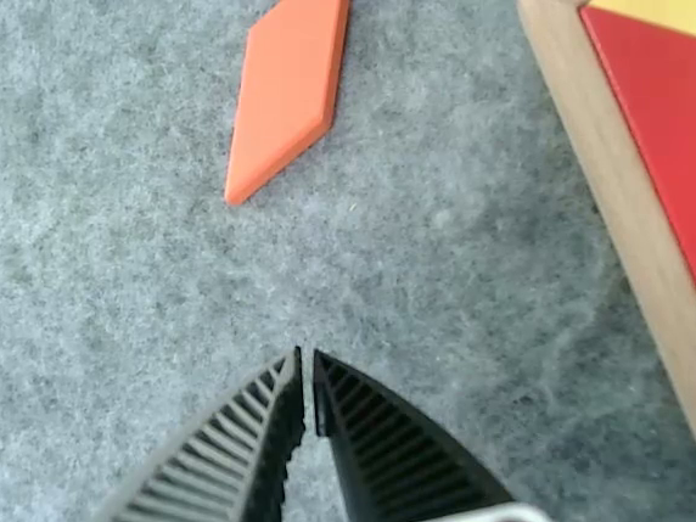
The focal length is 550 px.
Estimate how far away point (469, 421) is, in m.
0.136
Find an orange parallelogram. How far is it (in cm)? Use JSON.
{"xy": [287, 87], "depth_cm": 14.3}
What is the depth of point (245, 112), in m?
0.148
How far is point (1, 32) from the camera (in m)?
0.182
